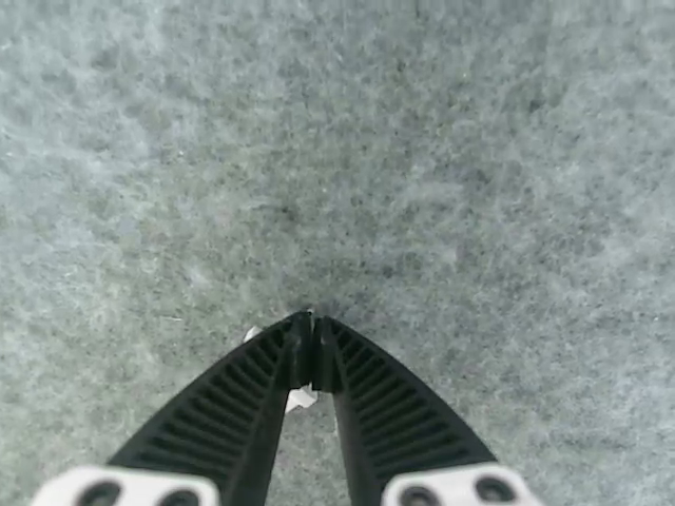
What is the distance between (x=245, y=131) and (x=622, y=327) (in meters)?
0.115

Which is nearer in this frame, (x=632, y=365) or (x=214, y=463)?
(x=214, y=463)

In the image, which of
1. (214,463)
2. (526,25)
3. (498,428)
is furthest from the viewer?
(498,428)

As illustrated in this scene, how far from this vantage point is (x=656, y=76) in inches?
4.69

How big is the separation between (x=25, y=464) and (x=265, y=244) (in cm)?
10.0

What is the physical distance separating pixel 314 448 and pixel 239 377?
0.169ft

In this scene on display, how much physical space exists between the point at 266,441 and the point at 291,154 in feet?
0.224

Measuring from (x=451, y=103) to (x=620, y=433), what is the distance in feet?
0.346

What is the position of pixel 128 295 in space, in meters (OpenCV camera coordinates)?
(-0.056, 0.013, 0.131)

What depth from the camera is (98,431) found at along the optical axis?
139 millimetres

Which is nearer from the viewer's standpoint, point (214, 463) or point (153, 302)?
point (214, 463)

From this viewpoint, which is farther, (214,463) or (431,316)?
(431,316)

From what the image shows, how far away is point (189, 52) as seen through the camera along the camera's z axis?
11.8 cm

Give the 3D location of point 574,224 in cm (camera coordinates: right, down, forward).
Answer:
(6.3, -0.7, 12.7)

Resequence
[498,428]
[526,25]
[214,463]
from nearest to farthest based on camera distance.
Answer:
[214,463], [526,25], [498,428]

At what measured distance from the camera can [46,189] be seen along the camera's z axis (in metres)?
0.126

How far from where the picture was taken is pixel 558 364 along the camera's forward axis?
0.441 ft

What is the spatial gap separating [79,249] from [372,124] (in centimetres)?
8.5

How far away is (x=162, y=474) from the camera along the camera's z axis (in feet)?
0.249

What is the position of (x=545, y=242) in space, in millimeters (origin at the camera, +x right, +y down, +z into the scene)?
(56, -2, 128)

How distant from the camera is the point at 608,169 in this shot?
0.124 m

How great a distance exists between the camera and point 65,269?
130 millimetres

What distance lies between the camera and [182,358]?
135mm
